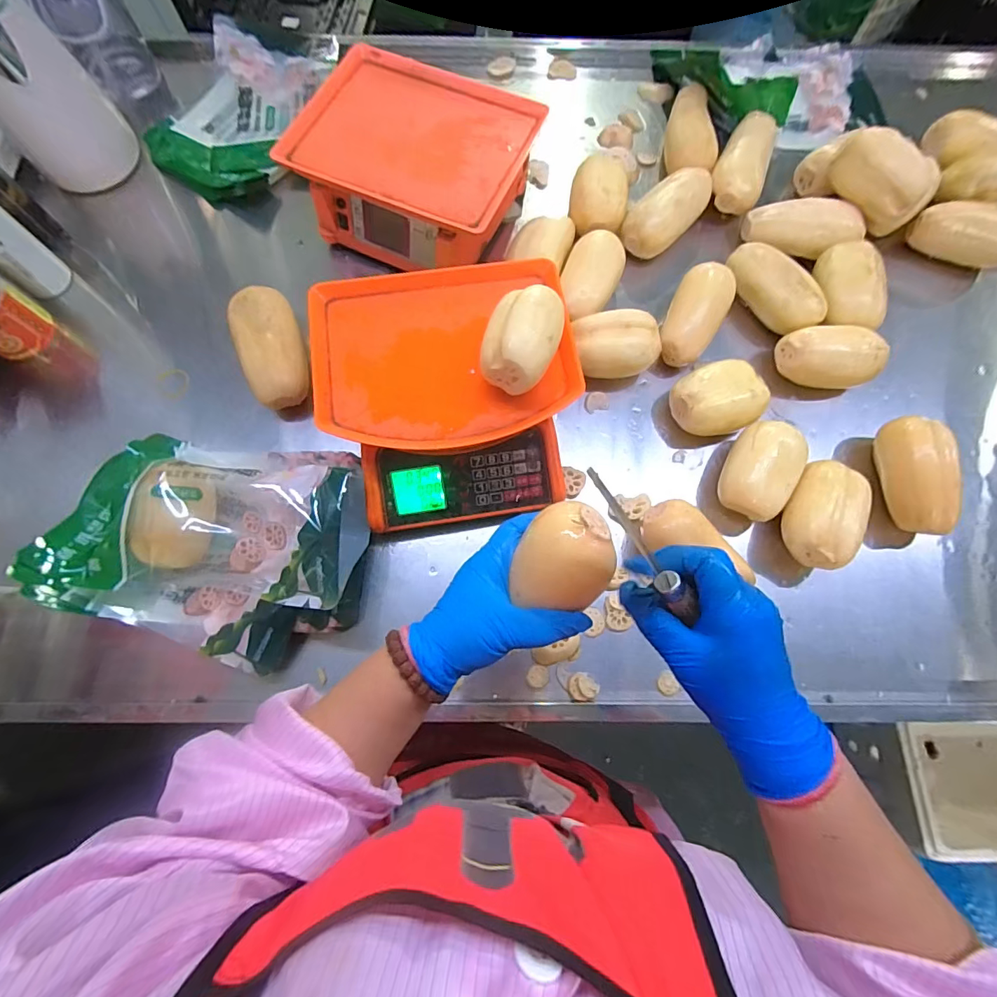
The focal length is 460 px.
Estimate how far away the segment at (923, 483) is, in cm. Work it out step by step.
Opposite edges: (917, 416), (917, 534)
Real span ~ 14.6 cm
Apparent span = 534 - 416 = 118 px
Depth = focal length * real span / apparent span = 460 * 14.6 / 118 = 56.9 cm
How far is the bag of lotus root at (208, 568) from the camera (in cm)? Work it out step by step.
Opposite edges: (6, 570), (361, 603)
Real span ~ 38.8 cm
Apparent span = sqrt((361 - 6)**2 + (603 - 570)**2) = 357 px
Depth = focal length * real span / apparent span = 460 * 38.8 / 357 = 50.0 cm
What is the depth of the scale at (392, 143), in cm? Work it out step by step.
Opposite edges: (290, 124), (516, 200)
Real span ~ 33.9 cm
Apparent span = sqrt((516 - 290)**2 + (200 - 124)**2) = 238 px
Depth = focal length * real span / apparent span = 460 * 33.9 / 238 = 65.5 cm
